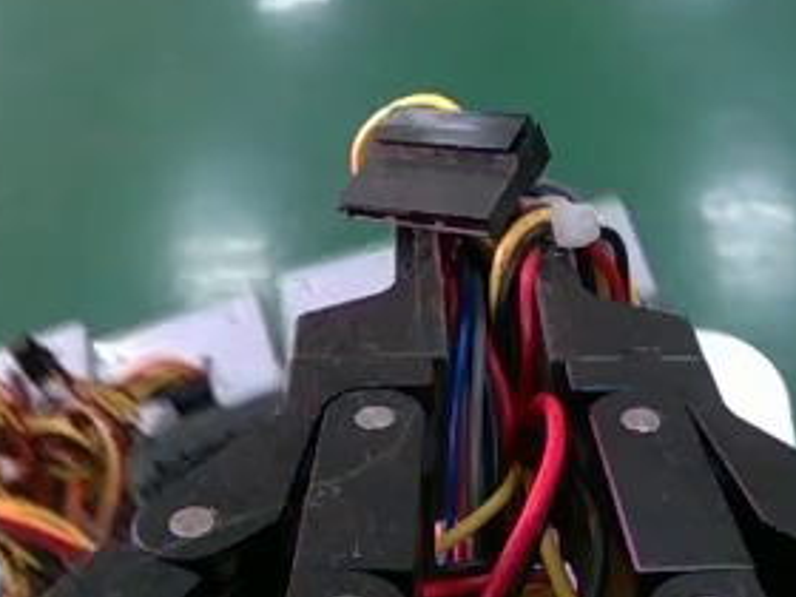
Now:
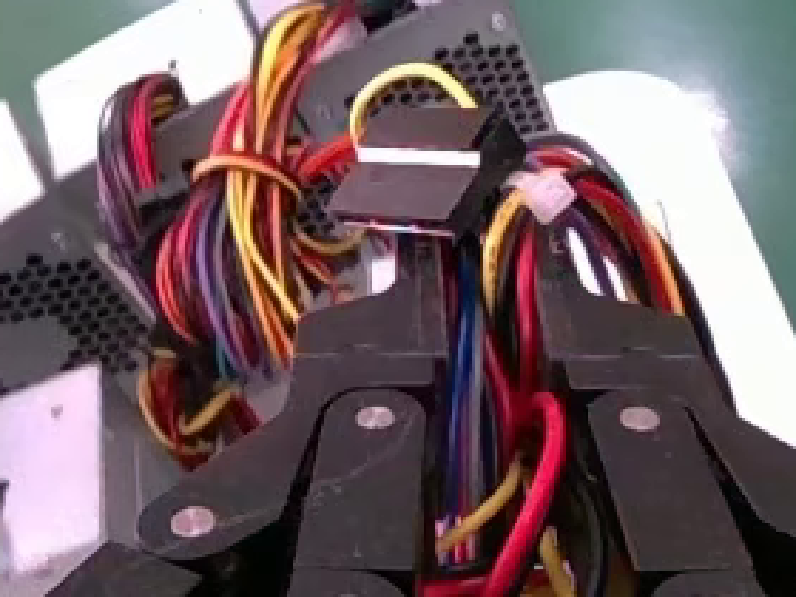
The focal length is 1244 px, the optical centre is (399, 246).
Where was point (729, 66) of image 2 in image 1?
out of view
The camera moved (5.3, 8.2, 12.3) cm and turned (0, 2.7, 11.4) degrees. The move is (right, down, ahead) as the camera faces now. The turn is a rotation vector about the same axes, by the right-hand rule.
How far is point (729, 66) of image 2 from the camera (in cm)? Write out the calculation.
Match in image 1: out of view, so can't triangulate
Depth by eye ~ 128.0 cm
